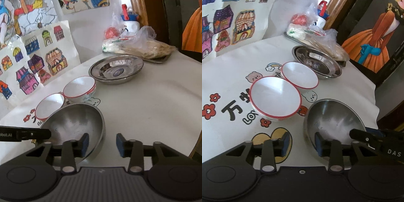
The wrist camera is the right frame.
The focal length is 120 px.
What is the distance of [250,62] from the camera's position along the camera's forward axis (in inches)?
10.25

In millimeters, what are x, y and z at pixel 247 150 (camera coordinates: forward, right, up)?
(73, -41, -36)

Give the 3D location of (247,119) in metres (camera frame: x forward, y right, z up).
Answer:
(0.175, -0.091, -0.029)

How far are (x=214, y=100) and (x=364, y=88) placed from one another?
49.7cm

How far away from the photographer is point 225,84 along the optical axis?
0.637 ft

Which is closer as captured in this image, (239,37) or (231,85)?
(231,85)

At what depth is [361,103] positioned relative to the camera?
358mm

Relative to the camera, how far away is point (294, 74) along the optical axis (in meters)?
0.263

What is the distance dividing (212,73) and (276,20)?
1.017 feet

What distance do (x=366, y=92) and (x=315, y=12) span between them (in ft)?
1.383

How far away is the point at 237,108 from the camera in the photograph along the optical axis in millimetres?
178

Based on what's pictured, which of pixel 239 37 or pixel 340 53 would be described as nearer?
pixel 239 37

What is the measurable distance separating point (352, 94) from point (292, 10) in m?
0.418

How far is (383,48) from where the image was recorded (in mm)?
829

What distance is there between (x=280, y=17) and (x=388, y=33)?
94.8 centimetres

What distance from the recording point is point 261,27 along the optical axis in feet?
1.002

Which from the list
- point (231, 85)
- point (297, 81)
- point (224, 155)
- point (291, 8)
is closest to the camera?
point (224, 155)

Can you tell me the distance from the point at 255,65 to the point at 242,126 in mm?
163

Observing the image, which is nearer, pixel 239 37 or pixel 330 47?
pixel 239 37

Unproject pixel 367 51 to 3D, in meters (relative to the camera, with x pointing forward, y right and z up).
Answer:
(0.860, 0.573, 0.456)

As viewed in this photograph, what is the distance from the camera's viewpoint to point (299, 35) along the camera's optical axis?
419 mm

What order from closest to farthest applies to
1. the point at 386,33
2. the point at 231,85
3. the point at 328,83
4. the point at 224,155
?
the point at 224,155 < the point at 231,85 < the point at 328,83 < the point at 386,33

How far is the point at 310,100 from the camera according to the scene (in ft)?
0.869
